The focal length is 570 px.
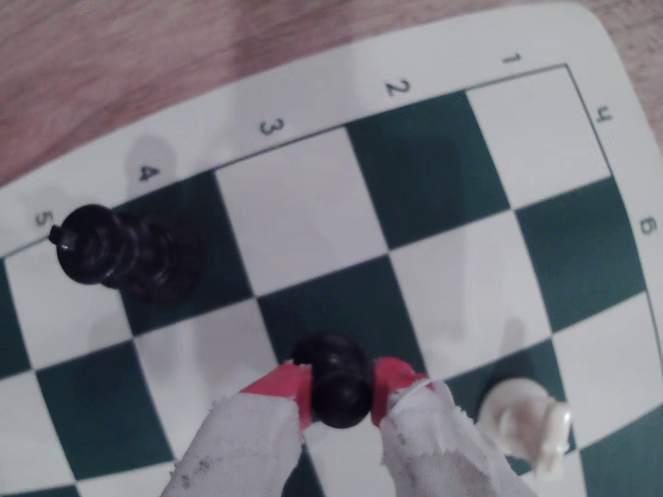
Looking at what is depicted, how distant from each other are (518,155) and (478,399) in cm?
7.0

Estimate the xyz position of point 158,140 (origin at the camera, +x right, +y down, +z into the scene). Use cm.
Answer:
(-5.0, -3.2, 15.7)

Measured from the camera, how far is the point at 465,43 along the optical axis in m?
0.16

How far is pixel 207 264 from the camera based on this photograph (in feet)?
0.50

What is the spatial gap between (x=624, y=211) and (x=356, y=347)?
0.10 meters

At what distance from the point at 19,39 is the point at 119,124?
0.201 ft

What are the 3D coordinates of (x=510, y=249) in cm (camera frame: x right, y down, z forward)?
(5.0, 0.0, 15.2)

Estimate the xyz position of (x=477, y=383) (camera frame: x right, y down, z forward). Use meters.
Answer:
(0.041, 0.037, 0.149)

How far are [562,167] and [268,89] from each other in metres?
0.09

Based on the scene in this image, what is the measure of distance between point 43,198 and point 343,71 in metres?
0.10

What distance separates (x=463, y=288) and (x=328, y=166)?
0.05 meters

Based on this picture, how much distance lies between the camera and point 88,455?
0.485 ft

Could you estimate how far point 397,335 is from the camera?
0.495 ft

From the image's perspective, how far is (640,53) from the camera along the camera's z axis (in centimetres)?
15.9

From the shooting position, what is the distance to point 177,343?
151 mm

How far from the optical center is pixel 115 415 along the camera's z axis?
0.489 feet

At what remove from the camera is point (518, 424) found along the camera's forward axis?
0.423ft

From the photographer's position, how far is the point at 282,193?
15.5 cm
